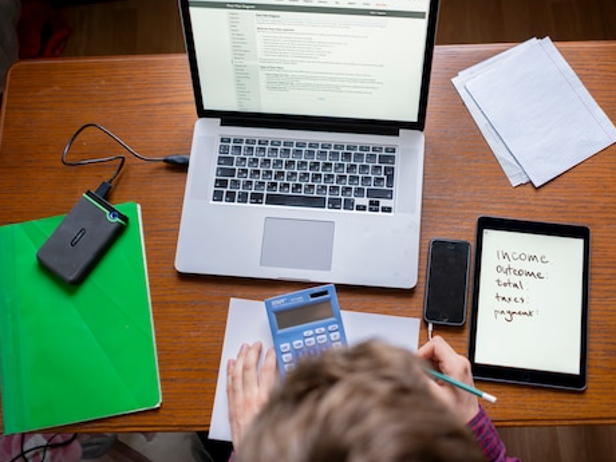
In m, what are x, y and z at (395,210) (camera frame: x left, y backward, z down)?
(-0.12, -0.90, -0.03)

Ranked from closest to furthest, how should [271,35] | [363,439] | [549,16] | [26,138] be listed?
[363,439]
[271,35]
[26,138]
[549,16]

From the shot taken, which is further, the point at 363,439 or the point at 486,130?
the point at 486,130

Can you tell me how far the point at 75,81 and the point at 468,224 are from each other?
65 centimetres

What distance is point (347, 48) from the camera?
840 millimetres

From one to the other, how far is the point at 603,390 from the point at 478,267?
23 centimetres

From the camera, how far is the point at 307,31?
32.7 inches

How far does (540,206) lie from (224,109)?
0.48 meters

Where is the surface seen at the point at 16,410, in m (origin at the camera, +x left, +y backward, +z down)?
(0.39, -0.88, 0.24)

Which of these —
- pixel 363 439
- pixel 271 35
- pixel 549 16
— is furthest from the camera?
pixel 549 16

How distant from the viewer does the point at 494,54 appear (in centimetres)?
99

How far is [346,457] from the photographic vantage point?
50 centimetres

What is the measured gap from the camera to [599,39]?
5.36 feet

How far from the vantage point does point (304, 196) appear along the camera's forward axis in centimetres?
92

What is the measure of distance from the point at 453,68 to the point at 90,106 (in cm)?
56

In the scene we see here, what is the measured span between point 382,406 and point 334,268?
0.38 metres

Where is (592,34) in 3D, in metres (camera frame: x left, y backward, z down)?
(-0.74, -1.65, -0.51)

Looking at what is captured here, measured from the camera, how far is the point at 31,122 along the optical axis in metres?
1.03

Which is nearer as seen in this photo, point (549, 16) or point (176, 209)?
point (176, 209)

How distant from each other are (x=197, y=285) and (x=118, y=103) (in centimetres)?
33

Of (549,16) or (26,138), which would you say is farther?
(549,16)

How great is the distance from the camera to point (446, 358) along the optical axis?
2.68ft

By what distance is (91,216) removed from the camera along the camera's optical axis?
0.94 meters
